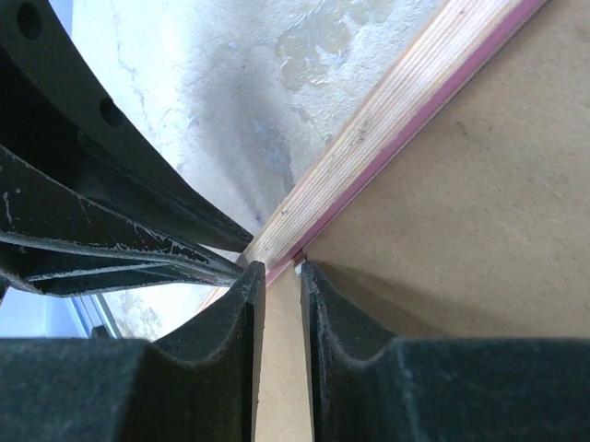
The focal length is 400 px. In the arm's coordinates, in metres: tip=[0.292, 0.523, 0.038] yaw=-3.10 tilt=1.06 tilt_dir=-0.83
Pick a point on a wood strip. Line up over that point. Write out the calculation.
Wood strip: at (471, 27)
Going straight down, the gripper lands at: (291, 266)
Gap right in the image ≈ 0.064 m
Gap up in the image ≈ 0.070 m
Image right, in the arm's axes = (cos(yaw), sin(yaw)) = (cos(-3.10), sin(-3.10)) = (-0.999, -0.042)
Image up, in the arm's axes = (-sin(yaw), cos(yaw)) = (0.042, -0.999)
Move = gap right * image right + gap up * image up = 0.064 * (-0.999, -0.042) + 0.070 * (0.042, -0.999) = (-0.061, -0.073) m
New position = tip + move = (0.292, 0.523) + (-0.061, -0.073) = (0.231, 0.450) m
Distance to move = sqrt((-0.061)^2 + (-0.073)^2) = 0.095 m
Lined up before the move (within 0.02 m)? 0.095 >= 0.02, so no
